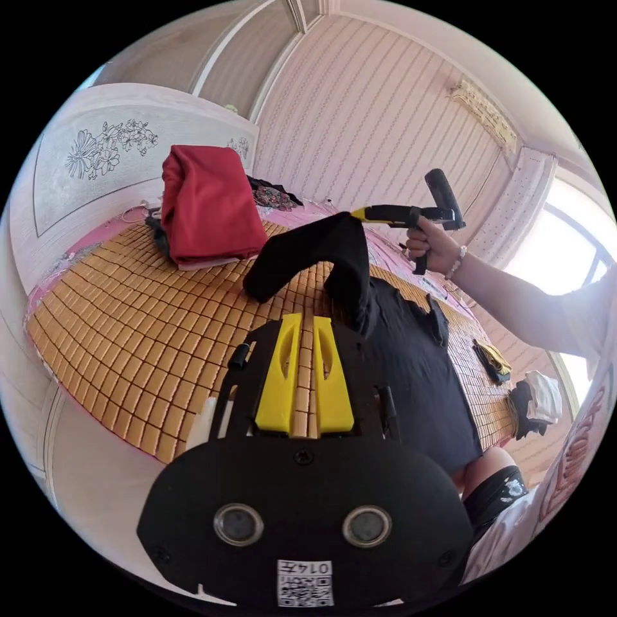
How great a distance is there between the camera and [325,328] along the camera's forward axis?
4.27 inches

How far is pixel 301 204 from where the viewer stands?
1.18 metres

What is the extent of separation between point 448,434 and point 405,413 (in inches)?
5.91

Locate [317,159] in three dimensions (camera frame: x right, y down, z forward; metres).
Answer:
(0.051, -1.426, 1.317)

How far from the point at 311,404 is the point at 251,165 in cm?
185.7

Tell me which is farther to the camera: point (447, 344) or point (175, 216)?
point (447, 344)

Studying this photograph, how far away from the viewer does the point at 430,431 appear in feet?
0.91

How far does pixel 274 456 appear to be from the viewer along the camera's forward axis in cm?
4.5

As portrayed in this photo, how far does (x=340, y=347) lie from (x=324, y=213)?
1374 mm

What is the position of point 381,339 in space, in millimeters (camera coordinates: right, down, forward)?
(170, 63, 420)

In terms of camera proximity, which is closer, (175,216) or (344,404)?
(344,404)

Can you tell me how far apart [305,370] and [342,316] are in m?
0.18

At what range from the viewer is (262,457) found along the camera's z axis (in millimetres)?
44

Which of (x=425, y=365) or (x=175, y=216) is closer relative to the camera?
(x=175, y=216)

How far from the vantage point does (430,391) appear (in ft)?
1.18

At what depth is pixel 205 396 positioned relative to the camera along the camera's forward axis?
7.91 inches

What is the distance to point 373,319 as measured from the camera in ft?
1.50

